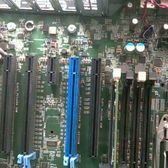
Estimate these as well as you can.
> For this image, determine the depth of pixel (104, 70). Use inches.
7.5 inches.
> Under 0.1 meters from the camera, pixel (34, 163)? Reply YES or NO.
NO.
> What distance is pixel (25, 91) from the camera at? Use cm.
19.4 centimeters.
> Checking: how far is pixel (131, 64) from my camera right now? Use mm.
190 millimeters.
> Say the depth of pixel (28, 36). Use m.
0.203 meters.
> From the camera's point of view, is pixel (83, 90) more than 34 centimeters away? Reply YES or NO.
NO.
